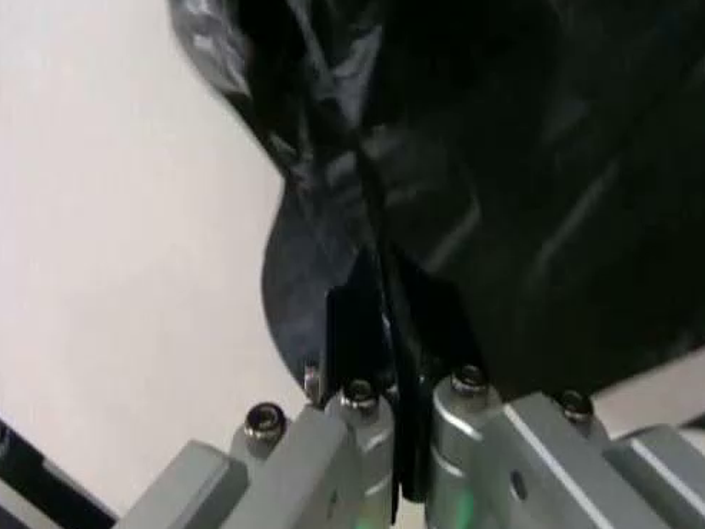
**How long would a straight line from point [674, 200] to the garbage bag at pixel [522, 135] be? (Unit: centimetres) Return JSON.**
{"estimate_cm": 9.0}

**In this image, is the garbage bag at pixel [522, 135] over 20 centimeters away from the camera? Return JSON.**
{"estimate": true}

**Between point [106, 385] and point [661, 70], what's the distance? (Unit: centimetres) Return JSON.**
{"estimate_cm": 57.7}

**Is point [499, 13] further away from the camera than point [213, 348]? Return JSON.**
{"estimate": false}

**From this vantage point, how far off is point [176, 186]? (Unit: centimetres) Return JSON.**
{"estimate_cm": 39.3}

**how far away is point [661, 70] from the camera in this shot
(Unit: centimetres) Return JSON.**
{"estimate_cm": 24.7}

